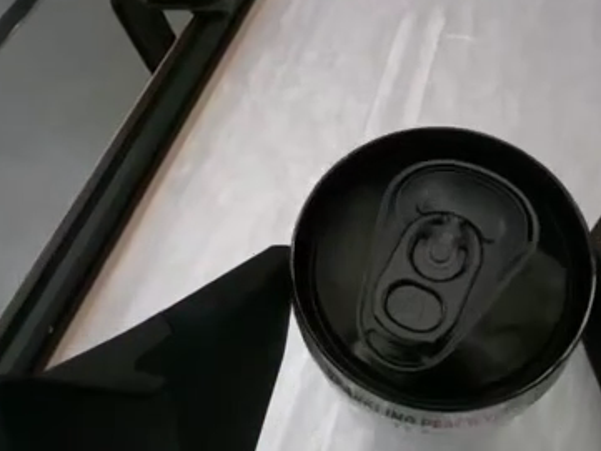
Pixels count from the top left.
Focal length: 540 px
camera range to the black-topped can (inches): 3.7
